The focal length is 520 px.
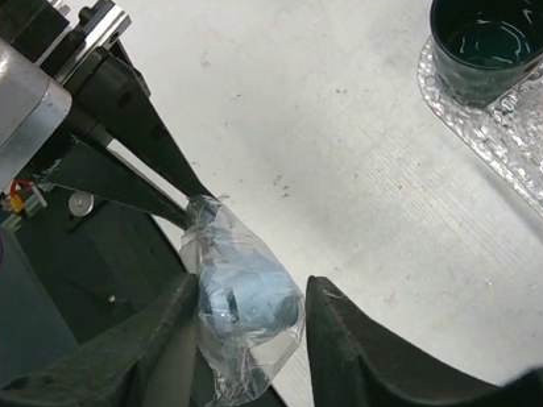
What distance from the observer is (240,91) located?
0.514 meters

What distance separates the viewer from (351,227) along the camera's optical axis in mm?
455

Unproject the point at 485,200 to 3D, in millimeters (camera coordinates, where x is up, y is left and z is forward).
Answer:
(2, -176, 428)

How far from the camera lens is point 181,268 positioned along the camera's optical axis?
1.611 feet

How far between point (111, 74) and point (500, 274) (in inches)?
13.48

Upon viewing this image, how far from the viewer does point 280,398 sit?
1.446ft

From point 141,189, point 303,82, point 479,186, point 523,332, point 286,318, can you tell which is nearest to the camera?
point 286,318

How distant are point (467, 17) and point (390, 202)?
16.5 centimetres

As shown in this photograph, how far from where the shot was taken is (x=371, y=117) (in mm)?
471

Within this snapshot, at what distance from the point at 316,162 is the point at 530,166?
0.176 m

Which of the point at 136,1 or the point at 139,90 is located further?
the point at 136,1

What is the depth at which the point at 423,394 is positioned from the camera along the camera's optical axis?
0.064 meters

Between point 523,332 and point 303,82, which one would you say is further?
point 303,82

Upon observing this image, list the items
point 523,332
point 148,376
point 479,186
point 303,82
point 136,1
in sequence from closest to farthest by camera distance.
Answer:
point 148,376
point 523,332
point 479,186
point 303,82
point 136,1

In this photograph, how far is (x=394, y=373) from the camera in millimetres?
77

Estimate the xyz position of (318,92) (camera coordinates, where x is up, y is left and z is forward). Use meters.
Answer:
(0.103, -0.044, 0.490)

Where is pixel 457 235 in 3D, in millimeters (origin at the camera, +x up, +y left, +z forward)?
(-26, -153, 428)

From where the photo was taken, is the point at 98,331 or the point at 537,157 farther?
the point at 98,331

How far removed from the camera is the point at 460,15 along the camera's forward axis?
42.8 centimetres

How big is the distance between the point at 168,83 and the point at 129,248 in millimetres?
174

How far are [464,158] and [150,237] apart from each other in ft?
0.974

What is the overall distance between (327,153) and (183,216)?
0.790 ft

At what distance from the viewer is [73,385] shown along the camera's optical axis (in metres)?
0.067
